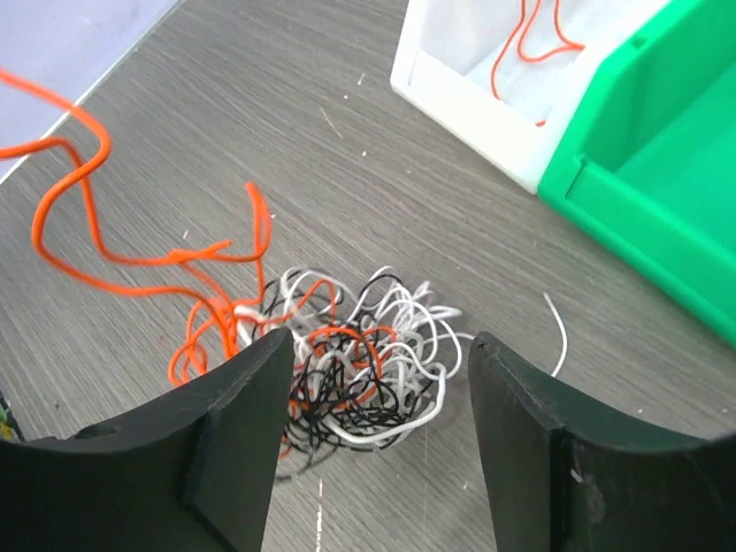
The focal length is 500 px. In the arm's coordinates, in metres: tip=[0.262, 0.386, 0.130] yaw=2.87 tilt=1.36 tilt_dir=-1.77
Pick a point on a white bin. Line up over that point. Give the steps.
White bin: at (455, 31)
Going straight down, the gripper lands at: (440, 410)
Error right in the image ~ 0.026 m
Error up in the image ~ 0.216 m
Image right, in the arm's axes = (cos(yaw), sin(yaw)) = (cos(2.87), sin(2.87)) = (-0.963, 0.268)
Image up, in the arm's axes = (-sin(yaw), cos(yaw)) = (-0.268, -0.963)
Move = error right * image right + error up * image up = 0.026 * (-0.963, 0.268) + 0.216 * (-0.268, -0.963) = (-0.083, -0.201) m
Goal = tip + move = (0.262, 0.386) + (-0.083, -0.201) = (0.179, 0.185) m
Length of the move = sqrt((-0.083)**2 + (-0.201)**2) = 0.217 m
Lined up to begin with (within 0.02 m)? 0.217 >= 0.02, so no
